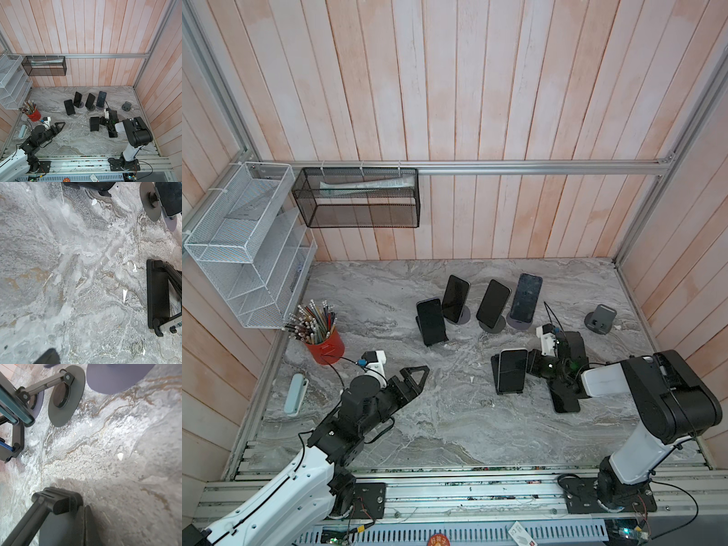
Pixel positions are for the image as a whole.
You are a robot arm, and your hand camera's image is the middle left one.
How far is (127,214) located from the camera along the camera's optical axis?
0.313 m

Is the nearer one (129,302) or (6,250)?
(6,250)

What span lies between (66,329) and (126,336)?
10.1cm

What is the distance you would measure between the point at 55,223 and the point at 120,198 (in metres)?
0.132

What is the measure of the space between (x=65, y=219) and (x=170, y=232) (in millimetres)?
293

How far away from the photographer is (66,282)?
0.227 m

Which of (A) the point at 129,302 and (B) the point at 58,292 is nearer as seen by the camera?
(B) the point at 58,292

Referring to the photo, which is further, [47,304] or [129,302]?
[129,302]

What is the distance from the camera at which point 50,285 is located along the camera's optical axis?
0.214 meters

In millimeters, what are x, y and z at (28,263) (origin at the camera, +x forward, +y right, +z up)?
(202, -54, 10)

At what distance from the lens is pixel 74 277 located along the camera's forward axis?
234 mm

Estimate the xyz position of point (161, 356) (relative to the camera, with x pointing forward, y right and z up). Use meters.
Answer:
(0.341, 0.127, -0.139)

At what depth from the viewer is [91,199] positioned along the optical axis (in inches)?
10.28

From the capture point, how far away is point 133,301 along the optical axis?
0.988 feet

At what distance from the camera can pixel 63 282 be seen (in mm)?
224

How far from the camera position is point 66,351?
0.723ft

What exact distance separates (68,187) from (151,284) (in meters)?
0.199
